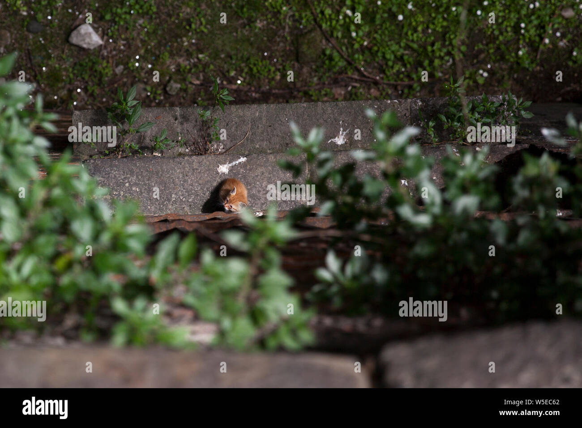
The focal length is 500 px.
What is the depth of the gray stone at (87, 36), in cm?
560.5
